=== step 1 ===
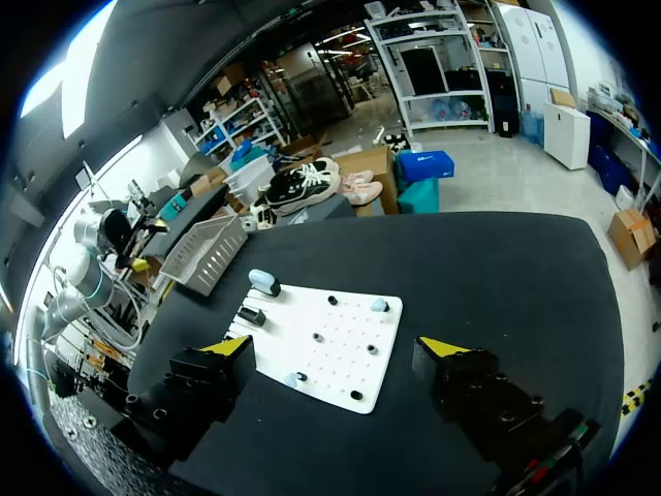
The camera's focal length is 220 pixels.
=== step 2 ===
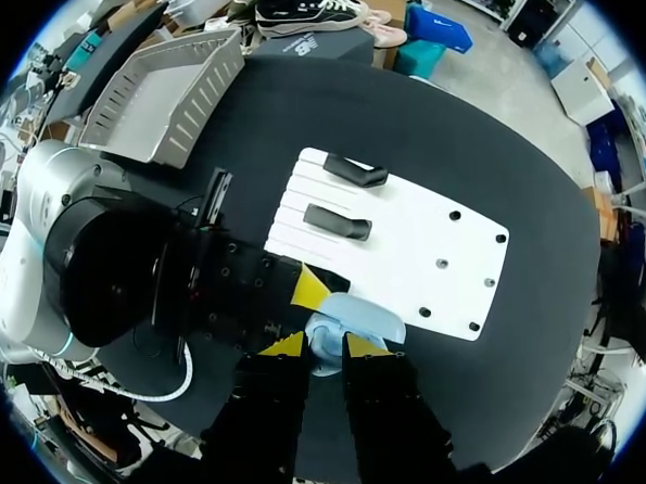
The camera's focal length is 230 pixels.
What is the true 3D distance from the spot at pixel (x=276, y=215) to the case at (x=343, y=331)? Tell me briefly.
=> Somewhere around 185 millimetres.
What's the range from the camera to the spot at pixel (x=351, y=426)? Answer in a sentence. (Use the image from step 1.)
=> The depth is 199 millimetres.
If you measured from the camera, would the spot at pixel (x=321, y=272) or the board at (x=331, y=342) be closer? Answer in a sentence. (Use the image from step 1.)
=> The board at (x=331, y=342) sits closer.
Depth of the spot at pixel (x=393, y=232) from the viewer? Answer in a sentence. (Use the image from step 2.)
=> The depth is 250 millimetres.
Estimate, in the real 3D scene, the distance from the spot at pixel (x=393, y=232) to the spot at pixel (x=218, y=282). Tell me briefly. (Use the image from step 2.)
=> Approximately 193 millimetres.
